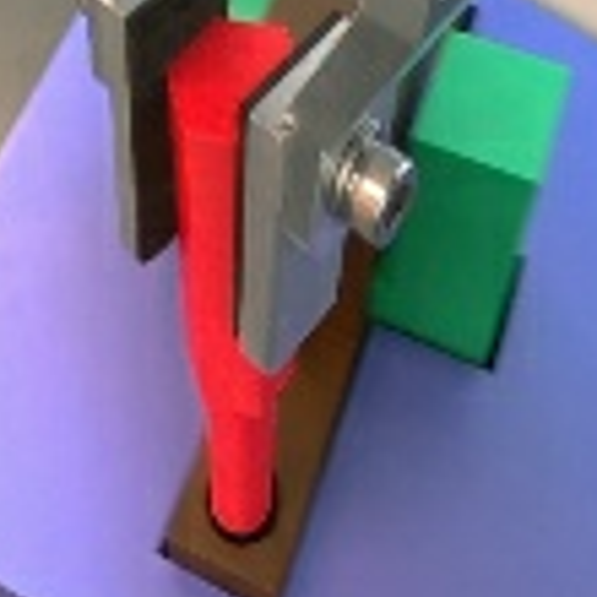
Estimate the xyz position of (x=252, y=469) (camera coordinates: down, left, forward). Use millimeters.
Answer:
(29, 11, 191)

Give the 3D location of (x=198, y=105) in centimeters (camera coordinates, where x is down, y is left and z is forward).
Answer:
(-2.2, 1.6, 13.4)

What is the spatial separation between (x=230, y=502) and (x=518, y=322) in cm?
10.1

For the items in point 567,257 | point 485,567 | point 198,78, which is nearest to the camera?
point 198,78

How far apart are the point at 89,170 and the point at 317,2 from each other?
0.109 m

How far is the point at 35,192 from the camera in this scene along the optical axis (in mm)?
270

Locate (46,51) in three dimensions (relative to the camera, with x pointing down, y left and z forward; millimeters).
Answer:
(-82, 112, 377)

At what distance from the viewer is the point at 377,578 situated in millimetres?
216

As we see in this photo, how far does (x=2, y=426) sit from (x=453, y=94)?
136mm

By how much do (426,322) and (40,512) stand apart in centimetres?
11.4

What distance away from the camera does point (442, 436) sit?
236 millimetres

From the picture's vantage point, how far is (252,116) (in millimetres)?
119

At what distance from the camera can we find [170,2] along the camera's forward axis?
13.4 cm

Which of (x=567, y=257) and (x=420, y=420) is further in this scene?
(x=567, y=257)

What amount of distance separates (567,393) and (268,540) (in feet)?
0.298

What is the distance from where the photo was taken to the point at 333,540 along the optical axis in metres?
0.220

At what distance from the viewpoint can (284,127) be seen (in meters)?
0.116

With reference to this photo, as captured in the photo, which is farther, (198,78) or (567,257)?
(567,257)

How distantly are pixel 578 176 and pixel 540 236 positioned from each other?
23 millimetres

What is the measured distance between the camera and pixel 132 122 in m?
0.137

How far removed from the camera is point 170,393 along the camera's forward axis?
23.8 centimetres

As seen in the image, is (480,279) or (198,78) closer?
(198,78)

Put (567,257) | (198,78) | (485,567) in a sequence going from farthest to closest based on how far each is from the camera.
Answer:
(567,257)
(485,567)
(198,78)
